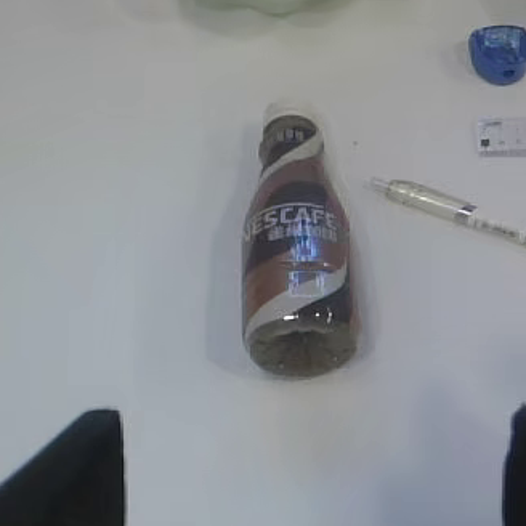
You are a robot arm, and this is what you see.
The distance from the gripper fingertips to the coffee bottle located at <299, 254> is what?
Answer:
25.6 centimeters
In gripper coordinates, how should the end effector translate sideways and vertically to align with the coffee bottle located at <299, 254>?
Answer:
0.4 centimeters left and 6.1 centimeters down
